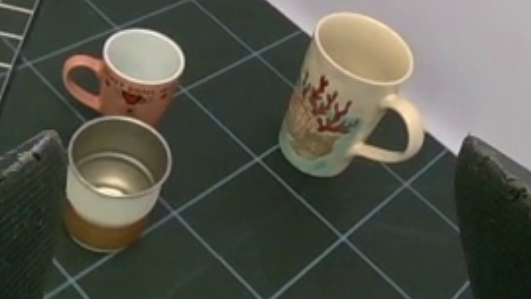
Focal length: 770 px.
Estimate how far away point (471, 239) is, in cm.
13.8
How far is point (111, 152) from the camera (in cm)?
61.4
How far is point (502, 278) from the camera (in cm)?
11.9
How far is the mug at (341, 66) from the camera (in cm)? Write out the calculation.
Real span ~ 13.2 cm
Edges: (334, 13), (353, 156)
Span in the image = sqrt((353 - 334)**2 + (156 - 13)**2) = 144 px
Depth = focal length * real span / span in the image = 770 * 13.2 / 144 = 70.6 cm
